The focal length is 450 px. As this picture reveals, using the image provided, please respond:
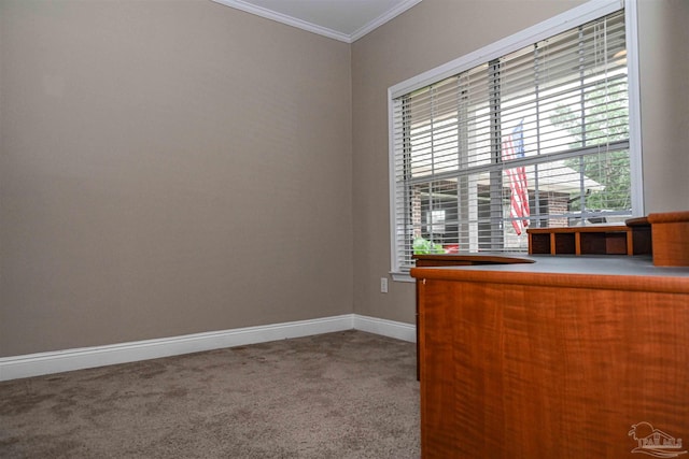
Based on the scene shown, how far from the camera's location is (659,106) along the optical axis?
207cm

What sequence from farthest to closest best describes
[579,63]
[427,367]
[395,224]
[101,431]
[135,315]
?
[395,224]
[135,315]
[579,63]
[101,431]
[427,367]

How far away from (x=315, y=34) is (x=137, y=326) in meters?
2.69

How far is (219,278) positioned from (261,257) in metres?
0.36

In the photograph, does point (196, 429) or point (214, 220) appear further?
point (214, 220)

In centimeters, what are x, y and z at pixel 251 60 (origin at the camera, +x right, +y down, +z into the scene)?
(-72, -130, 346)

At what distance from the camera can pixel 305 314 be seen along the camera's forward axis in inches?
144

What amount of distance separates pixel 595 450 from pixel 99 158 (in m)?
2.95

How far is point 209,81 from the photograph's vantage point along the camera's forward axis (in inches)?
128

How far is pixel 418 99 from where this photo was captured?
344cm

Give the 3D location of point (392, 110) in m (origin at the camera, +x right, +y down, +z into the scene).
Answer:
(0.38, -0.95, 3.59)

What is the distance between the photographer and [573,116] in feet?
8.09

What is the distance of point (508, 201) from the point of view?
2795mm

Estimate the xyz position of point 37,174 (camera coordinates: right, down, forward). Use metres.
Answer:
(-1.79, -0.32, 2.62)

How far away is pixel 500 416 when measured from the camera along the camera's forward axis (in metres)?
0.92

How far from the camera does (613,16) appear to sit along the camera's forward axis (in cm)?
227

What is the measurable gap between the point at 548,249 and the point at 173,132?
247 centimetres

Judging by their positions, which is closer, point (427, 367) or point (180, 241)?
point (427, 367)

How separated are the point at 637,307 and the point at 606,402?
0.57 ft

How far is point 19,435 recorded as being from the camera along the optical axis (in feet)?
5.70

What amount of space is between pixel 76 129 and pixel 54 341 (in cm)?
128

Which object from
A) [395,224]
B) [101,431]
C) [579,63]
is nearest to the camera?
[101,431]

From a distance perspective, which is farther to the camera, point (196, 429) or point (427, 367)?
point (196, 429)
